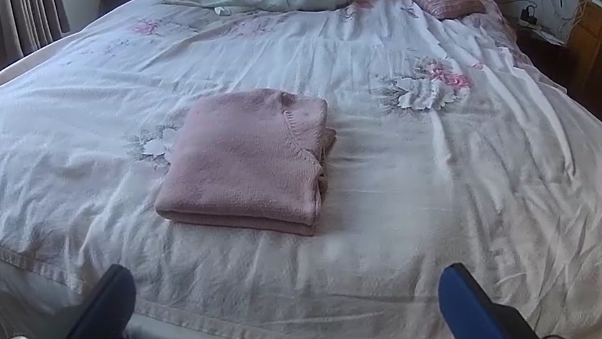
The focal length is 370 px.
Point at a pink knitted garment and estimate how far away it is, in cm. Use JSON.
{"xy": [249, 163], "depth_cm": 50.4}
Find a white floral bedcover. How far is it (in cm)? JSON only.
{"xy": [497, 193], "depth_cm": 52.4}
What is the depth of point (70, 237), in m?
0.454
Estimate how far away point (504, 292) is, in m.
0.410
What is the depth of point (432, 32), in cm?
110.4
